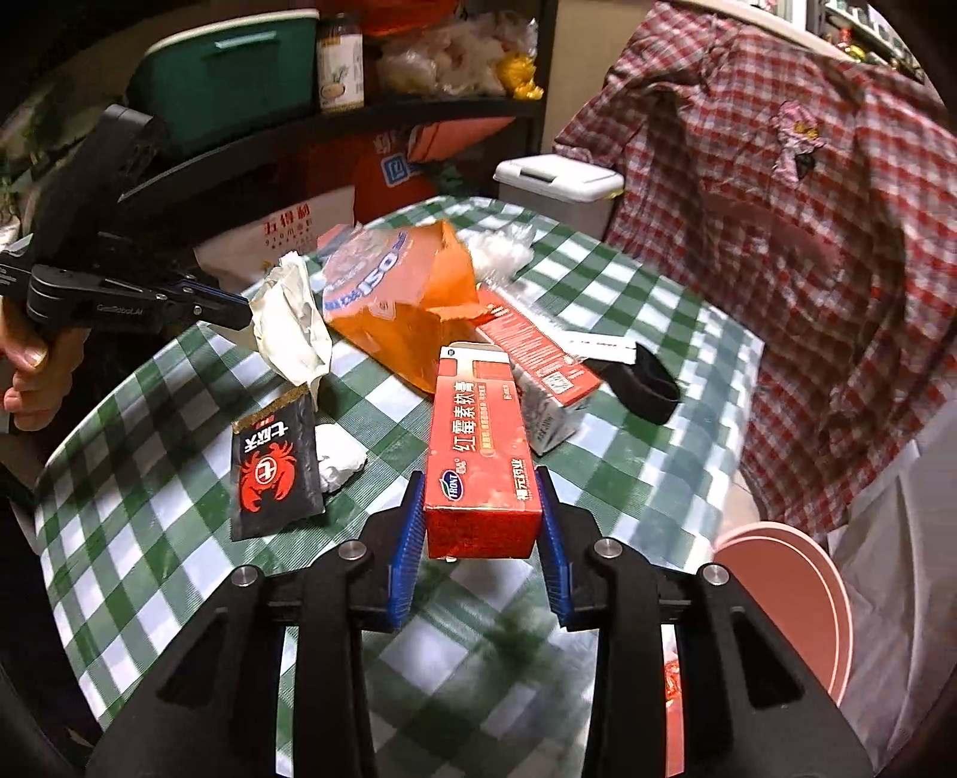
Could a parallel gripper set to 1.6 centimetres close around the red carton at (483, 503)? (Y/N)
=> N
